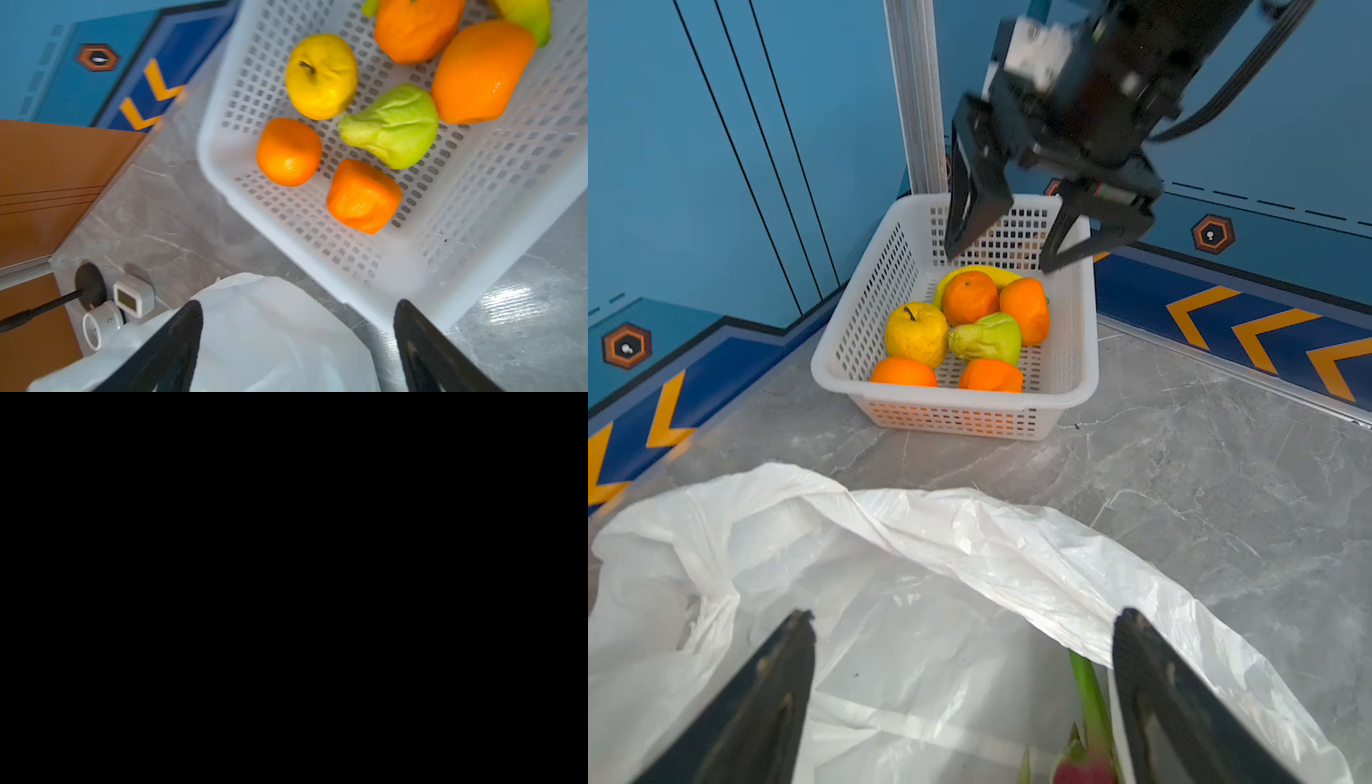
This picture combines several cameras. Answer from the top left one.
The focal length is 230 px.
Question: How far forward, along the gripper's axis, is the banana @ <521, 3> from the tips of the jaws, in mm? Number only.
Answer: 160

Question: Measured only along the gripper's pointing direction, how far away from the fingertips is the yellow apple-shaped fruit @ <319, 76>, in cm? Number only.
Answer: 17

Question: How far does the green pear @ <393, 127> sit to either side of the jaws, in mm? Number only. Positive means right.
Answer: 84

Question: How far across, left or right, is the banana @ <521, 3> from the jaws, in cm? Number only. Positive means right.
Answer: 18

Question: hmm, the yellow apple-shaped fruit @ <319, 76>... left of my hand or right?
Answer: right

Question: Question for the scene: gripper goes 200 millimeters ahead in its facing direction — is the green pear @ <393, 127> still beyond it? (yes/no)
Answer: No.

